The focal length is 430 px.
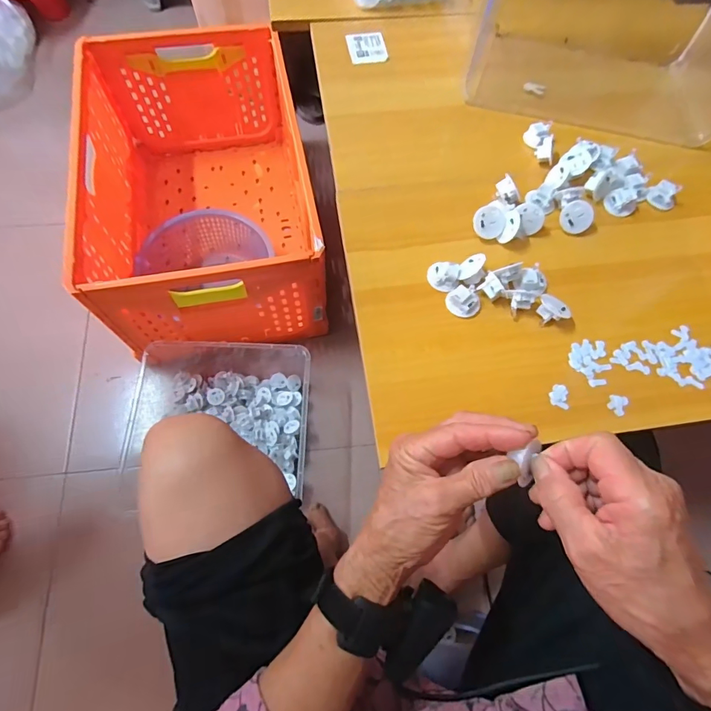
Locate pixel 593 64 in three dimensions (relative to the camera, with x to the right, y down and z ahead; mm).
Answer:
(320, -392, 579)

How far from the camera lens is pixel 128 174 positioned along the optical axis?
1024 millimetres

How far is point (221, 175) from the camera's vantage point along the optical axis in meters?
1.109

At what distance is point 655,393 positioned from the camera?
0.399m

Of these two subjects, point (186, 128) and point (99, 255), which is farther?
point (186, 128)

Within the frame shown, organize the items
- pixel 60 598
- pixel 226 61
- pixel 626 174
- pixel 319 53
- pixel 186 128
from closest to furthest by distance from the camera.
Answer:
pixel 626 174
pixel 319 53
pixel 60 598
pixel 226 61
pixel 186 128

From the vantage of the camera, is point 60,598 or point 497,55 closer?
point 497,55

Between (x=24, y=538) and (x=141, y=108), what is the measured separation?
3.095 ft

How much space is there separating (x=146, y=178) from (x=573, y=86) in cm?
95.6

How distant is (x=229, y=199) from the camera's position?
42.39 inches

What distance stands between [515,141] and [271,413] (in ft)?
1.969

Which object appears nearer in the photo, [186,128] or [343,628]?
[343,628]

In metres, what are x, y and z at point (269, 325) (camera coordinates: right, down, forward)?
(-0.170, -0.060, 0.853)

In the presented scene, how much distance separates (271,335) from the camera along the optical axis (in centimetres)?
87.9

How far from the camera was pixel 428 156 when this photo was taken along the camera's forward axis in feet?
1.702

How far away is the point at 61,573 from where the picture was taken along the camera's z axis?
0.791 meters

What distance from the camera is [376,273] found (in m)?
0.435

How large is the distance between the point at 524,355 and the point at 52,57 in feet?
5.437

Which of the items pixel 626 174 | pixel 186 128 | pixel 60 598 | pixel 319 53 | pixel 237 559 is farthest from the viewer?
pixel 186 128

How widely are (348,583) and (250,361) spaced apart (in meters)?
0.638

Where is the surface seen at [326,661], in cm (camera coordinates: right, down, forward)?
(-1.9, 20.7, 29.1)

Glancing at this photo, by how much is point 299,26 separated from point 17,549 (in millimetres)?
989

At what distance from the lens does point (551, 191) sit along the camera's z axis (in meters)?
0.463
